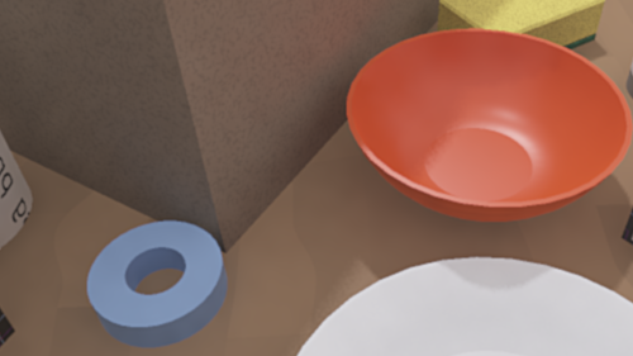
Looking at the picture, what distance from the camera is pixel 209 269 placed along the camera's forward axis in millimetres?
365

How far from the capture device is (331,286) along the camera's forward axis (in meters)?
0.375

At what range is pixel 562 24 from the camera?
496mm

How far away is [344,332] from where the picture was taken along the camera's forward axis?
33.1cm

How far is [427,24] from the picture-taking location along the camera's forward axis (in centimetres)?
54.5

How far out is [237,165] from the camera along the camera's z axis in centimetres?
37.4

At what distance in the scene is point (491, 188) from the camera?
414mm

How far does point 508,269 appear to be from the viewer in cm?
34.8

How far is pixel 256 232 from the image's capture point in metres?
0.407

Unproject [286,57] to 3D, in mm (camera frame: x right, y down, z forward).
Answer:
(-16, -67, 379)
